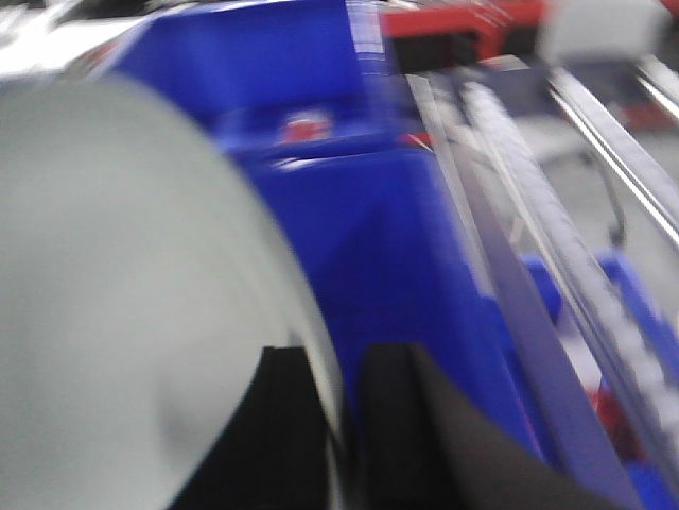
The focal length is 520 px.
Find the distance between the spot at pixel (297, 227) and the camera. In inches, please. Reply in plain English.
It's 19.5 inches away.
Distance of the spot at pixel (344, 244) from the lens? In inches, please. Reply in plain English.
I'd estimate 19.9 inches.
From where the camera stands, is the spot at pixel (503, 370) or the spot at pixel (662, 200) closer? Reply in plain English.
It looks like the spot at pixel (503, 370) is nearer.
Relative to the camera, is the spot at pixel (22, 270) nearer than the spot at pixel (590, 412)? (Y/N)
Y
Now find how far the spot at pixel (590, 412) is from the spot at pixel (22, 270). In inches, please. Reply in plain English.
They're about 14.7 inches apart.
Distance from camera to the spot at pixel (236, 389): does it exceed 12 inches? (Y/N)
N
